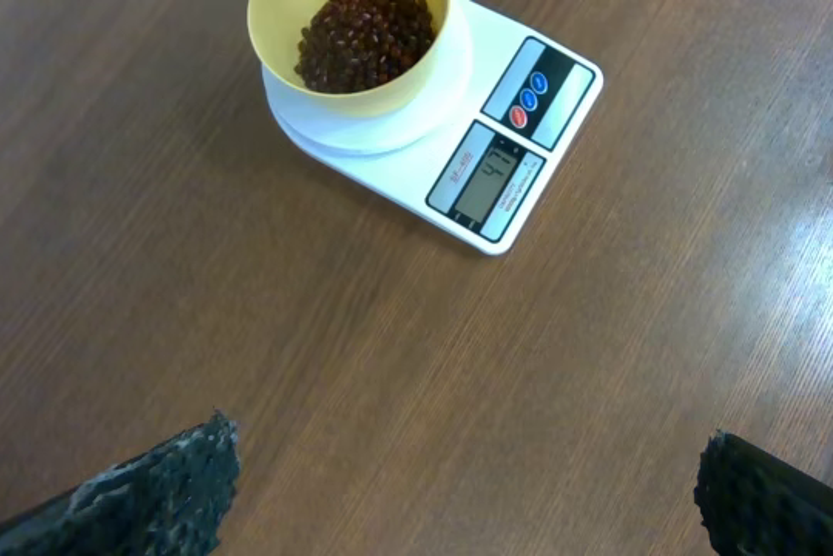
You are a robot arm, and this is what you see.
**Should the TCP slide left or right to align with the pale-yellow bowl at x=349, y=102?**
left

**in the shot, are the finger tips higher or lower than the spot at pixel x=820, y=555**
higher

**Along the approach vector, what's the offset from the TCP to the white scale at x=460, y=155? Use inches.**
approximately 10.3 inches

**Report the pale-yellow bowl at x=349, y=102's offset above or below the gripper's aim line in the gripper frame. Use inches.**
up: 1.5 inches

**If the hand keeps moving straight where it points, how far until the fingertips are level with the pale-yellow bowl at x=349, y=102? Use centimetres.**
approximately 22.7 centimetres

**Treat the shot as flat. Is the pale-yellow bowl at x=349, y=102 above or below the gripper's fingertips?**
above

